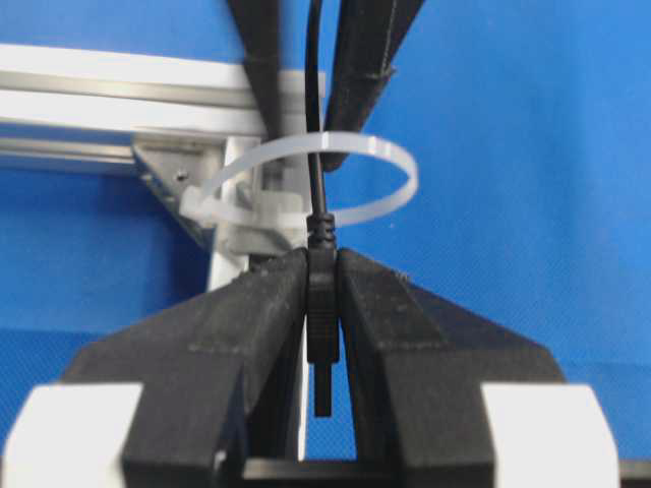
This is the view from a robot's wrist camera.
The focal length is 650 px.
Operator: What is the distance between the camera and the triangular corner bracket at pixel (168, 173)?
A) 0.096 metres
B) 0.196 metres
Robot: B) 0.196 metres
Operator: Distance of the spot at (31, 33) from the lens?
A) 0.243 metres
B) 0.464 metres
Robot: A) 0.243 metres
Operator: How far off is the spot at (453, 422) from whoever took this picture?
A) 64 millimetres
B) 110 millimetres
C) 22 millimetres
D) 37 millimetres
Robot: A) 64 millimetres
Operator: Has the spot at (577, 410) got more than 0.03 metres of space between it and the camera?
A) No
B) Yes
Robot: B) Yes
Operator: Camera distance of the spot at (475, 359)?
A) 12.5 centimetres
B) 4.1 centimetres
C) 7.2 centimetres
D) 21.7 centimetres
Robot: C) 7.2 centimetres
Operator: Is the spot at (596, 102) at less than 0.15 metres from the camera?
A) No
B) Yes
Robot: A) No
